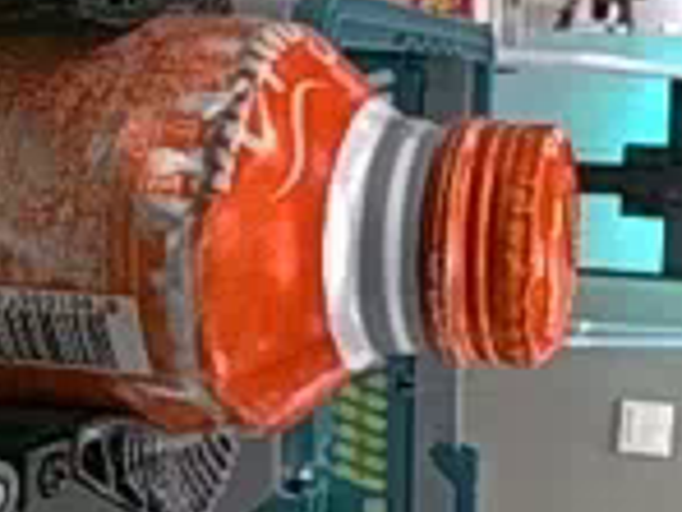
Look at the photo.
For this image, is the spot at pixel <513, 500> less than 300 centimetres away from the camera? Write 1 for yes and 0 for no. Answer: 1
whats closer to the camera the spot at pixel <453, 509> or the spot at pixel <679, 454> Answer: The spot at pixel <453, 509>
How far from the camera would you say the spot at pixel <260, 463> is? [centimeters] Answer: 33 centimetres
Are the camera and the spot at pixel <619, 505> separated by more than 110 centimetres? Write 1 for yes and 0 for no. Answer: 1
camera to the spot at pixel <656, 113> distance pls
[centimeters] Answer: 217 centimetres
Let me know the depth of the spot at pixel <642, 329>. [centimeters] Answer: 213 centimetres
